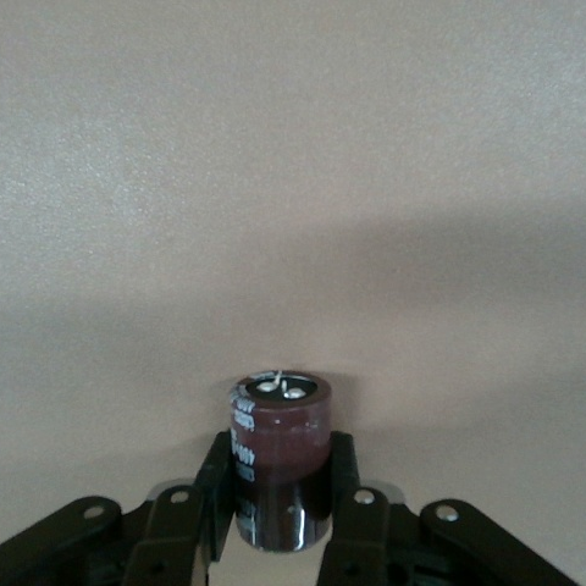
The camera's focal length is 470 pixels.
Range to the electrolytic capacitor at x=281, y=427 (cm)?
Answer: 12.7
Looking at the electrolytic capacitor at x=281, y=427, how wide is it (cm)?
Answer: 2.7
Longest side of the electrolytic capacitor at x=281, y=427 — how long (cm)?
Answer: 5.2
